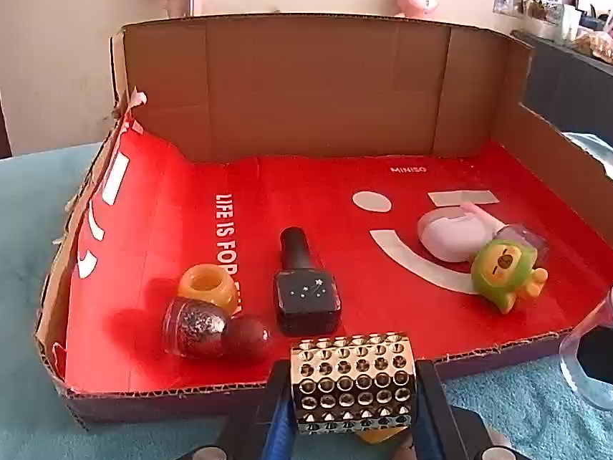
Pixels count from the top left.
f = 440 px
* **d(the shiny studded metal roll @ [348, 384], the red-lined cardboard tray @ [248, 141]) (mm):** 323
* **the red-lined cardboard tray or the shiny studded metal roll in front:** shiny studded metal roll
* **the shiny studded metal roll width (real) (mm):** 29
